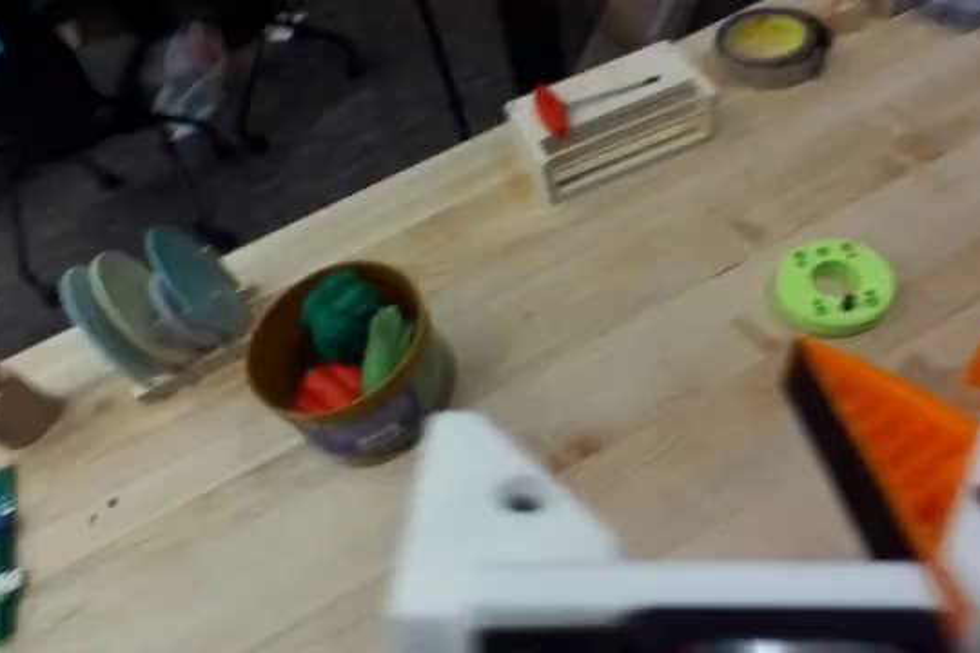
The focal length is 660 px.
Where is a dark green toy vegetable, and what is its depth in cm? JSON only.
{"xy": [343, 312], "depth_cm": 49.5}
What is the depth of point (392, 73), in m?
2.460
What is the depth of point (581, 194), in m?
0.665
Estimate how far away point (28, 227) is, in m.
2.324
